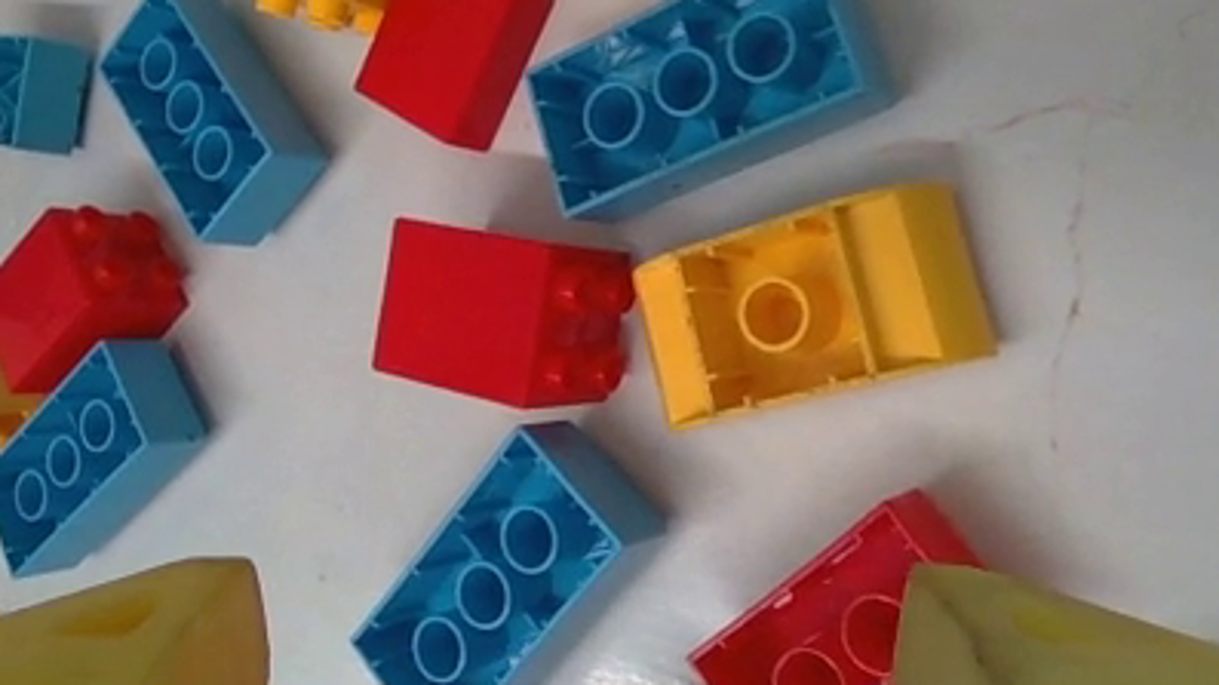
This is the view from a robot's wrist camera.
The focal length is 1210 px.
If the blue brick at (514,572) were picked up and set down at the yellow lego at (855,290), it would have traveled across the image to the right.
Toward the blue brick at (514,572), the yellow lego at (855,290) must move in the image in this vertical direction: down.
